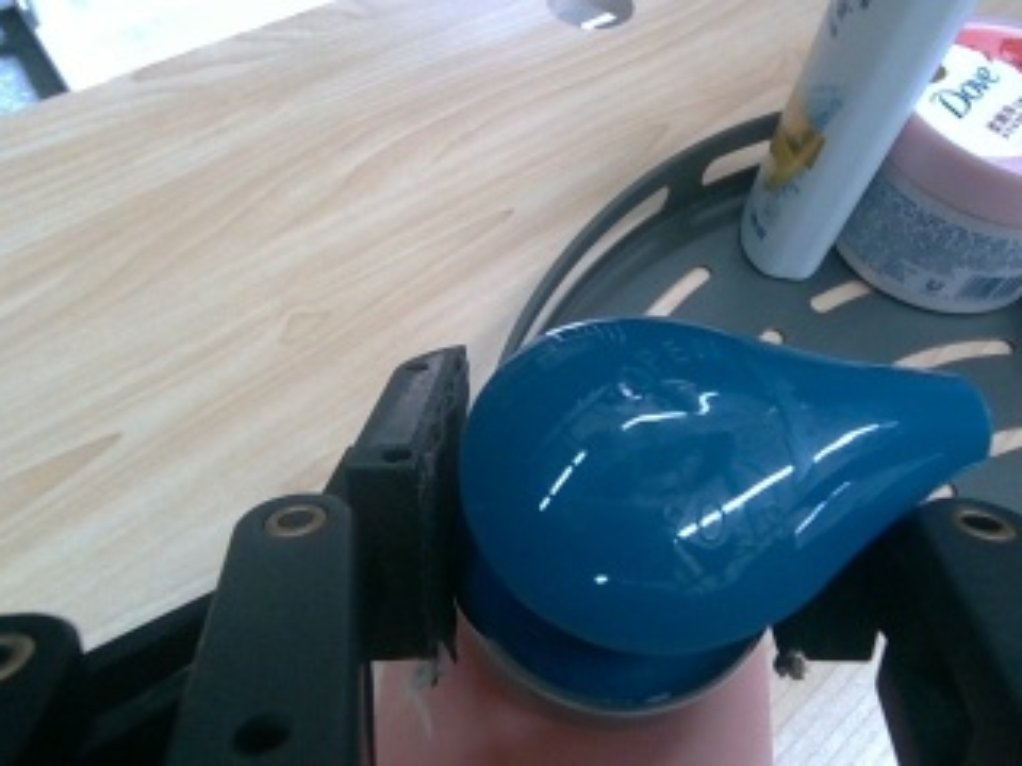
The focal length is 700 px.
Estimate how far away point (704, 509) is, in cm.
7.0
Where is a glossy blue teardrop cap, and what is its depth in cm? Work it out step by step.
Position in the image: (694, 458)
Edge pixels: (465, 450), (878, 531)
Size in pixels = √((878 − 465)² + (531 − 450)²) = 421 px
True size ≈ 4.6 cm
Depth = focal length × true size ÷ size in pixels = 700 × 4.6 ÷ 421 = 7.6 cm
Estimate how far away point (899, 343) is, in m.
0.275
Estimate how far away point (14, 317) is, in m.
0.263
